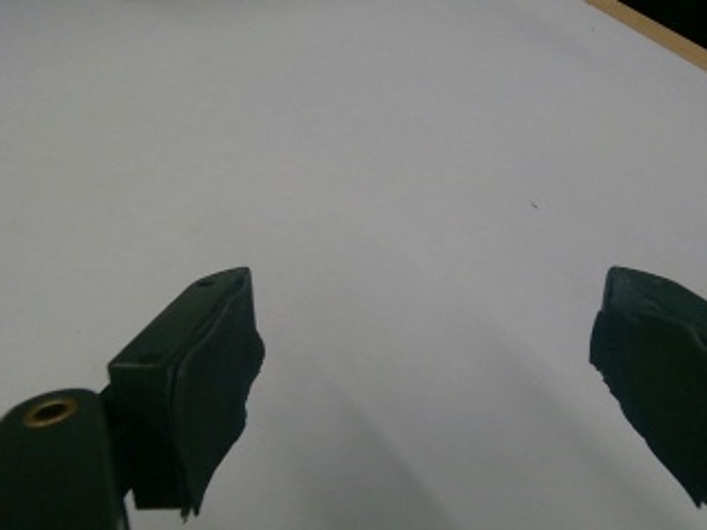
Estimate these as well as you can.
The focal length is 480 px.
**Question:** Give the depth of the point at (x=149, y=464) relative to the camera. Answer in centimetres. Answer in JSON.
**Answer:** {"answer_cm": 6.9}

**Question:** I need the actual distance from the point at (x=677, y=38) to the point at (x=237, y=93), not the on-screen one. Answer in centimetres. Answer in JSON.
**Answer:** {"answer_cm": 37.9}

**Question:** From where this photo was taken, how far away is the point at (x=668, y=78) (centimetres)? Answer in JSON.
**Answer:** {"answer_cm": 31.1}

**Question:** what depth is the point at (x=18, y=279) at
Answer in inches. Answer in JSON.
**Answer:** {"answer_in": 6.3}

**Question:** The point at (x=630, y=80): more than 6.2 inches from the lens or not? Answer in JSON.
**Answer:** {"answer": true}

